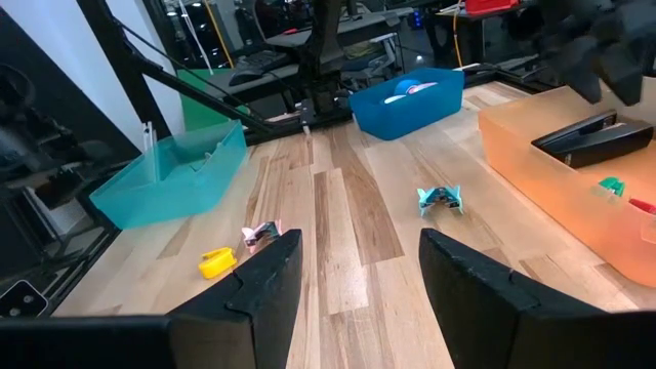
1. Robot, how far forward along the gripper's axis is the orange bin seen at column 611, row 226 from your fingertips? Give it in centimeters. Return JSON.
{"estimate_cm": 11.7}
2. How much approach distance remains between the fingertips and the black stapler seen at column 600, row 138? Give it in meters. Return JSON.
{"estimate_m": 0.262}
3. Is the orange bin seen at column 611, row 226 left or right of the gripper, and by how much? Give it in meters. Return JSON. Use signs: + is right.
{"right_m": 0.190}
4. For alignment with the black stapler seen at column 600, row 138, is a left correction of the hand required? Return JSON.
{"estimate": false}
